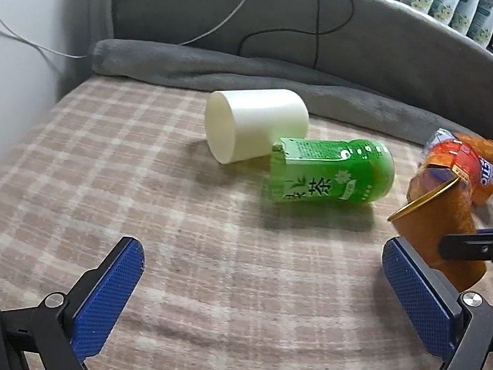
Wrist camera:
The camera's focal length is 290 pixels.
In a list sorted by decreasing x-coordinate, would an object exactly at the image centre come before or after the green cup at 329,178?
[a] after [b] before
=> [a]
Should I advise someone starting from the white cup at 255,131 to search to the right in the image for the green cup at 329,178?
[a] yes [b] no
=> [a]
